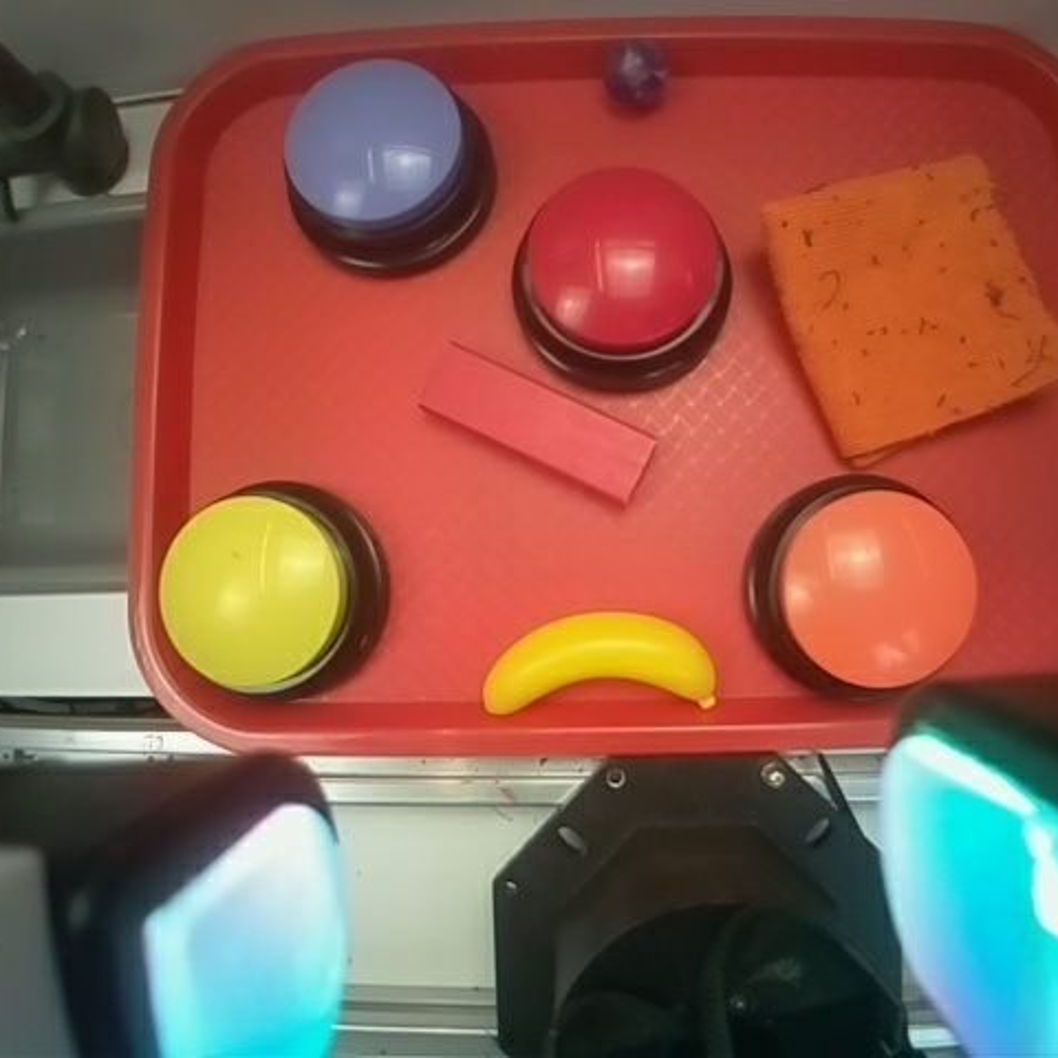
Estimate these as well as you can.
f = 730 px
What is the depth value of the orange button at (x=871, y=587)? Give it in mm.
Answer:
264 mm.
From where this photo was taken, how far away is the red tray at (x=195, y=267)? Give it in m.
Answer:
0.303 m.
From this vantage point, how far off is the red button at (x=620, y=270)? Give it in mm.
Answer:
270 mm.
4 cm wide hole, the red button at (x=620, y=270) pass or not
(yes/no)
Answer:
No.
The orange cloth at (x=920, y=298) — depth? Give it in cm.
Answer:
28.6 cm.
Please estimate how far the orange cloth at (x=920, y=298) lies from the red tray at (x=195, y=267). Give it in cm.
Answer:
30.5 cm.
